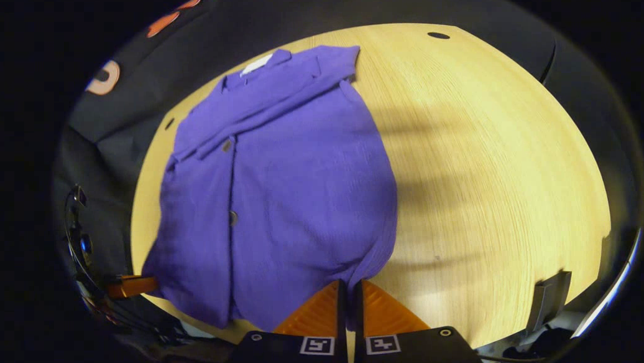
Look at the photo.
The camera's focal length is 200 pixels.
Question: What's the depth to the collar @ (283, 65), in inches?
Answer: 14.0

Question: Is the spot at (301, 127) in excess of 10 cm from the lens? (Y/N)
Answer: Y

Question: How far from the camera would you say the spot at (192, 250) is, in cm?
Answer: 22.1

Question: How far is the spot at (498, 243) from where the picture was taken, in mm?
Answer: 125

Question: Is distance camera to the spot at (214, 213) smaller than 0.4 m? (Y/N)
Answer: Y

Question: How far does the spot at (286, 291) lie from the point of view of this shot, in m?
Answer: 0.162

